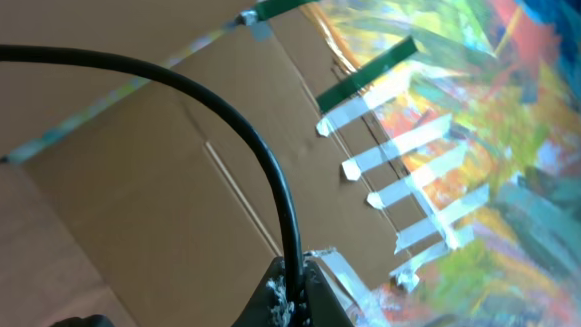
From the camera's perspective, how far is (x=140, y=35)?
0.654 m

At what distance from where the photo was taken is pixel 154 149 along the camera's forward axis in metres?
0.868

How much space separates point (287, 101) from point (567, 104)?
2.597 feet

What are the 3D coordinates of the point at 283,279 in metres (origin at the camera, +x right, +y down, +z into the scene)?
(-0.002, 0.029, 0.082)

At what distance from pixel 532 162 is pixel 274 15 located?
82.7 centimetres

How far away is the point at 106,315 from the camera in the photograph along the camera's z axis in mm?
832

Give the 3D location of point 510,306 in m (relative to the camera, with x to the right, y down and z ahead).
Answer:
(0.633, 0.412, 0.914)

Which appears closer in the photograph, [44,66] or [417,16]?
[44,66]

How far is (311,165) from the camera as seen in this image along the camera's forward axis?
87.7cm

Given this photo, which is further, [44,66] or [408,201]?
[408,201]

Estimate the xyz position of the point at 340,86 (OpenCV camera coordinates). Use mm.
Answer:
(134, -206, 862)

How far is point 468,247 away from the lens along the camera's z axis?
0.907m

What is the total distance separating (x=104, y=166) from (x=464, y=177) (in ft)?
3.225

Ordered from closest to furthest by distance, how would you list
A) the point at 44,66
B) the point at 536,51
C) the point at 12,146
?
the point at 44,66, the point at 12,146, the point at 536,51

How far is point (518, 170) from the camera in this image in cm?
89.9

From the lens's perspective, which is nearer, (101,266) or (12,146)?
(12,146)

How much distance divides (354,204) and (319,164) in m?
0.147

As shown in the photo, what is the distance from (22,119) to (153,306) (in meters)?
0.563

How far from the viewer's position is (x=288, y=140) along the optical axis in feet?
2.857

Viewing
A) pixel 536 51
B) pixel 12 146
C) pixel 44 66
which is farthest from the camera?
pixel 536 51

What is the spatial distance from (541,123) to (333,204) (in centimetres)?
63.4

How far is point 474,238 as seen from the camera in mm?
906

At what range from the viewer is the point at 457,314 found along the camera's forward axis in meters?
0.915
